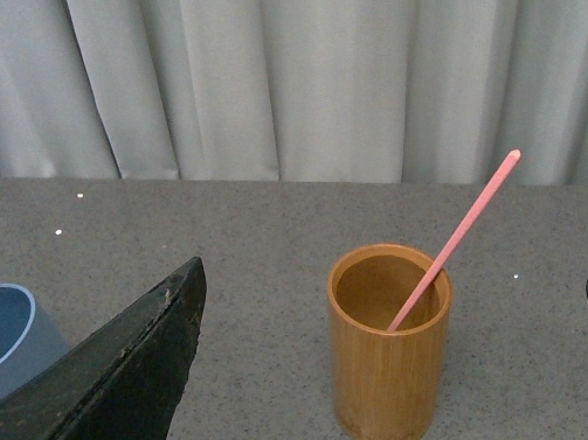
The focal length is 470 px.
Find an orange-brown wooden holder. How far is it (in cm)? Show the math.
Location: (386, 372)
Edge pixels: (331, 341), (444, 341)
Size in pixels = 444 − 331 = 113 px
Real size ≈ 7.4 cm
Distance from the camera = focal length × real size / size in pixels = 470 × 7.4 / 113 = 30.8 cm
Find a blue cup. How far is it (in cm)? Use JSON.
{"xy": [19, 343], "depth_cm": 29.1}
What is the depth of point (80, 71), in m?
0.580
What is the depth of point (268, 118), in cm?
61.0
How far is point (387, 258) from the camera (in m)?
0.340
